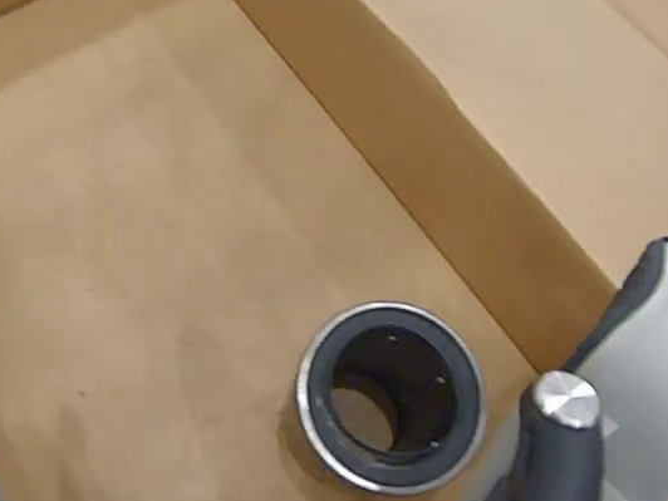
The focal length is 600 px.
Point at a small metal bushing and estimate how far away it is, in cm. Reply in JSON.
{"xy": [388, 384], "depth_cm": 20.4}
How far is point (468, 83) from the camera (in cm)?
20.7
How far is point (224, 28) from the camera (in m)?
0.293
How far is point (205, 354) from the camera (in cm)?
23.4
